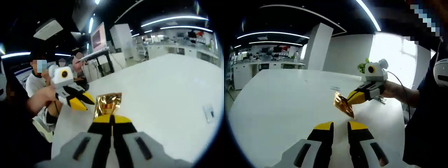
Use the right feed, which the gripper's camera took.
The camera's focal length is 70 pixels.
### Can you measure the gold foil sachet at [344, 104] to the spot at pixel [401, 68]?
~255.2 centimeters

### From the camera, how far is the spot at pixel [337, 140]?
~13.1 centimeters

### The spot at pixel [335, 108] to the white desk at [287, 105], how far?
~16.8 centimeters

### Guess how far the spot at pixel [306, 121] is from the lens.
~15.8 centimeters

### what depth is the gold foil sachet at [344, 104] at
~17.0 centimeters

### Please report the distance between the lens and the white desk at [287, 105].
~18.8 centimeters

